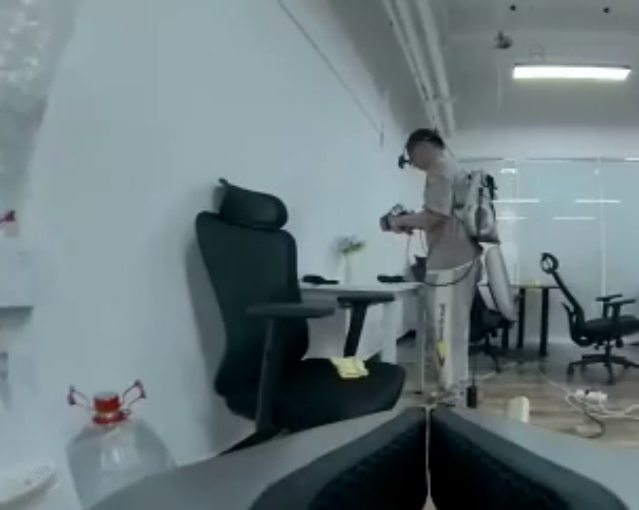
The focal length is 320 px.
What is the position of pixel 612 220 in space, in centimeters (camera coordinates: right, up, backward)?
(346.2, 43.3, -274.9)

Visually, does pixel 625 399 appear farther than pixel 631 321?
No

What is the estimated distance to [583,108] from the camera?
3.03 metres

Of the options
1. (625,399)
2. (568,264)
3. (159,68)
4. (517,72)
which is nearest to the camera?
(159,68)

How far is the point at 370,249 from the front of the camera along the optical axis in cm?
263.9

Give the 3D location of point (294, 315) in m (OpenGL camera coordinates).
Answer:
(-0.061, -0.138, -0.751)

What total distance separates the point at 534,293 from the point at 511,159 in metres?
1.83

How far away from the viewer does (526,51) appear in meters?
2.87

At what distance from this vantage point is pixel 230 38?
3.964 feet

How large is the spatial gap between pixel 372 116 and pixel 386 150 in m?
0.45

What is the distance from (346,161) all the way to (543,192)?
8.971ft

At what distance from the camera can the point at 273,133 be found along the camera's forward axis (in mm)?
1521

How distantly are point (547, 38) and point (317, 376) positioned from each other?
13.444 ft

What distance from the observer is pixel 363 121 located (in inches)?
99.22

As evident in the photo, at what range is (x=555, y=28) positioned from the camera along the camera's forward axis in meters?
2.38

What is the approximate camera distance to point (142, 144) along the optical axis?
952 mm

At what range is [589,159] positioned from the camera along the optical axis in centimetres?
296.0

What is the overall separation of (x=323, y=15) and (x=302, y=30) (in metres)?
0.35

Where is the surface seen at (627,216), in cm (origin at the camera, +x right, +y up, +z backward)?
(364.2, 48.9, -264.8)

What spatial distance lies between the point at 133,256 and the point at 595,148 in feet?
15.32

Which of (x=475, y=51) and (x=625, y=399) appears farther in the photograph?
(x=475, y=51)

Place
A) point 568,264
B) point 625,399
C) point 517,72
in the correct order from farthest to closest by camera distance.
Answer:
1. point 568,264
2. point 517,72
3. point 625,399

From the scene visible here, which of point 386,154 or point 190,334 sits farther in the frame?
point 386,154
